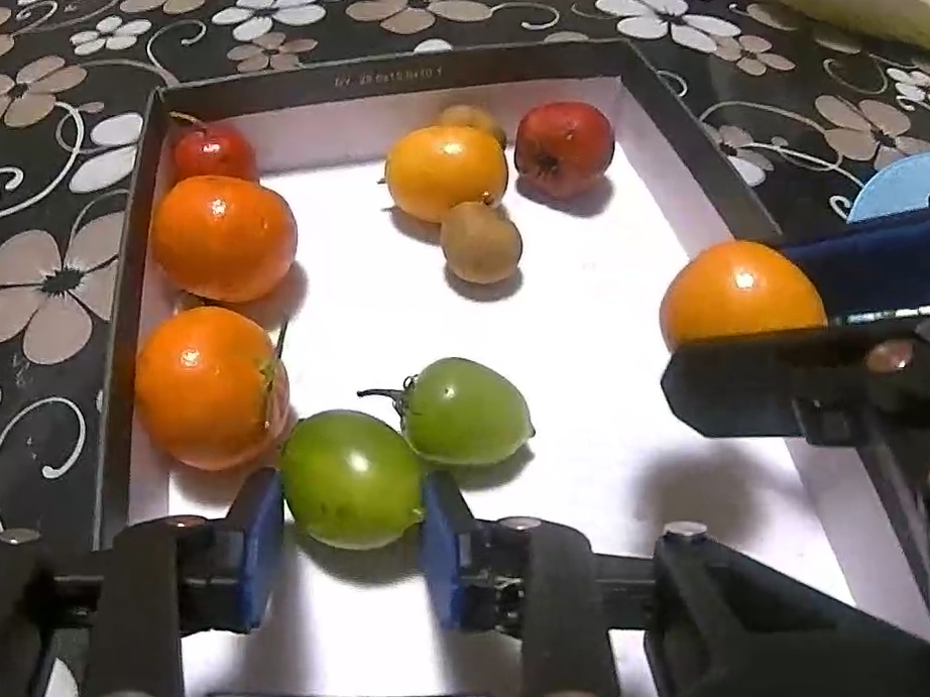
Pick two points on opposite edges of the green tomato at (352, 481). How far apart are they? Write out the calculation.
Physical span ≈ 3.0 cm
Edges: (352, 411), (352, 551)
Apparent span = 551 - 411 = 140 px
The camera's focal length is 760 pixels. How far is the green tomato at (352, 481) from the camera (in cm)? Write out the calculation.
Depth = focal length · physical span / apparent span = 760 · 3.0 / 140 = 16.3 cm
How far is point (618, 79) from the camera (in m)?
0.258
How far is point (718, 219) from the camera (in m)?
0.210
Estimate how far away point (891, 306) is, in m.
0.120
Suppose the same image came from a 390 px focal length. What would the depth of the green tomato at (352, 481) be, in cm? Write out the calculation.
Depth = focal length · physical span / apparent span = 390 · 3.0 / 140 = 8.4 cm
